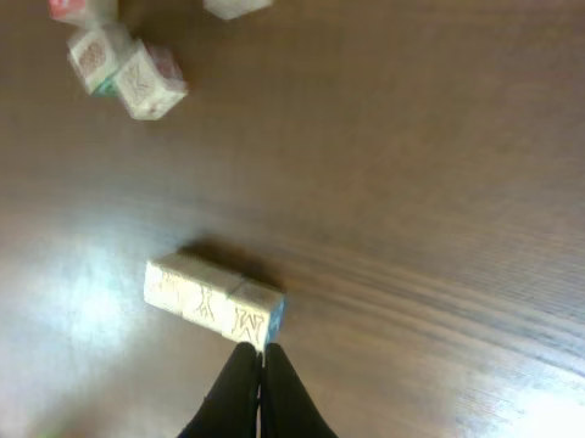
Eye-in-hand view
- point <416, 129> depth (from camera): 21.9cm.
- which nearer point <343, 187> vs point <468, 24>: Point <468, 24>.
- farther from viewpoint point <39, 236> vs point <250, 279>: Point <39, 236>.
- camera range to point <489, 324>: 22.8cm.
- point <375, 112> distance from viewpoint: 22.3cm.
